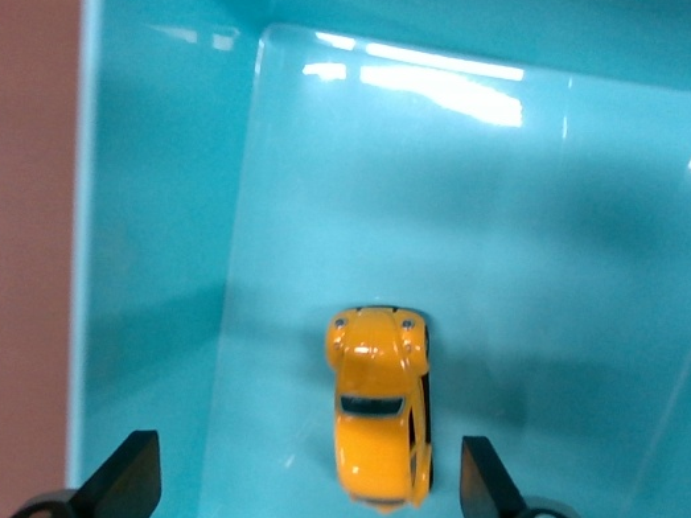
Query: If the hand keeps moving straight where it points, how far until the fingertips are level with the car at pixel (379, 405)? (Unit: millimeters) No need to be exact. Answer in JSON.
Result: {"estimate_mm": 63}
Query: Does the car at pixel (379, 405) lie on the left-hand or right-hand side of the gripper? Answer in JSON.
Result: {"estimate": "right"}
